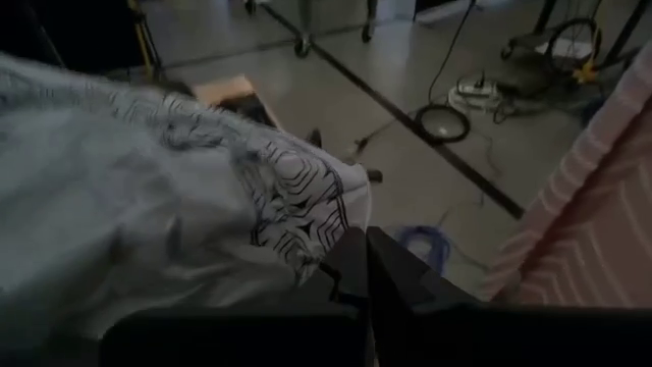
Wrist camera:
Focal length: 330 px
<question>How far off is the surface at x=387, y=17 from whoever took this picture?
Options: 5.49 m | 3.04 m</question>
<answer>3.04 m</answer>
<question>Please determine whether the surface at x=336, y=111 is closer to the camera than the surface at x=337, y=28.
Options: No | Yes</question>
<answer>Yes</answer>
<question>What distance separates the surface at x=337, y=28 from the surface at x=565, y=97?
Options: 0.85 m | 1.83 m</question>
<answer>1.83 m</answer>
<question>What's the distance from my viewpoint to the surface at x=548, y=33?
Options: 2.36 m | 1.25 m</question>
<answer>2.36 m</answer>
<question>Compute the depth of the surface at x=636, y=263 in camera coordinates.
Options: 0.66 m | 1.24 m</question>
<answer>0.66 m</answer>
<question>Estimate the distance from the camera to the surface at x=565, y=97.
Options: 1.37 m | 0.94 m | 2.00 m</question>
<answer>2.00 m</answer>
